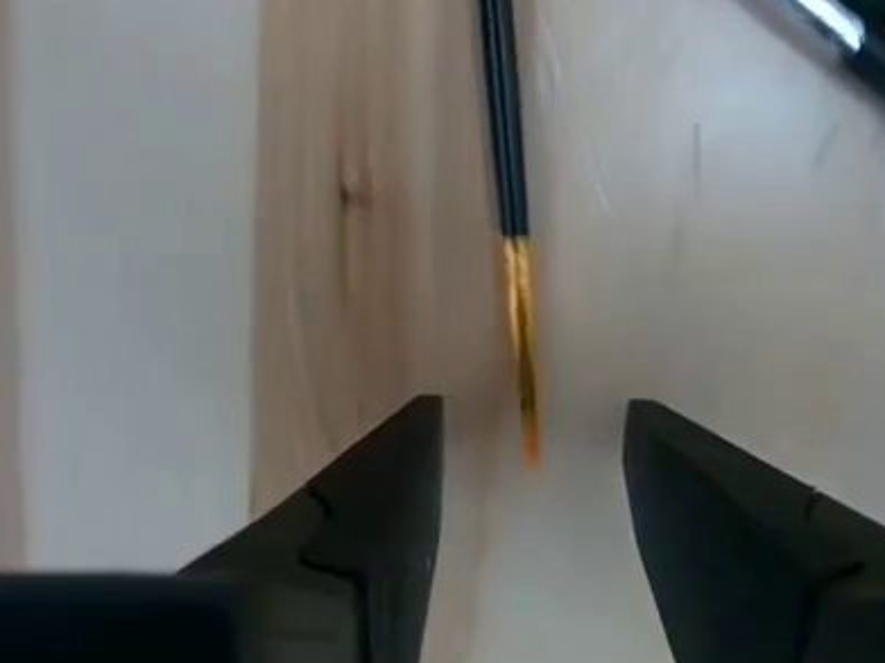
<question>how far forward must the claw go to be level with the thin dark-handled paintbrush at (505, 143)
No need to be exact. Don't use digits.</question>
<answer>one centimetre</answer>
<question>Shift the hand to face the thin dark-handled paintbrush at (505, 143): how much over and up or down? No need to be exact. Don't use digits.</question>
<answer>left by one centimetre, up by four centimetres</answer>
